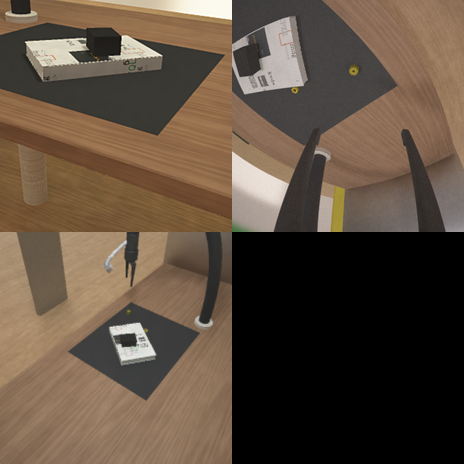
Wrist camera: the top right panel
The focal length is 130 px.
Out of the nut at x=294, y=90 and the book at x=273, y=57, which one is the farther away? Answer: nut
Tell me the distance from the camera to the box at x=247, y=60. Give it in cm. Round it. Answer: 19
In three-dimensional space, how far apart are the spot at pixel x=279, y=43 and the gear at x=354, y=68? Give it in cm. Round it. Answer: 17
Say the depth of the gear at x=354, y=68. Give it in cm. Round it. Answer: 24
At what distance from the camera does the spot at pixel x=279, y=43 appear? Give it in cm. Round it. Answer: 20
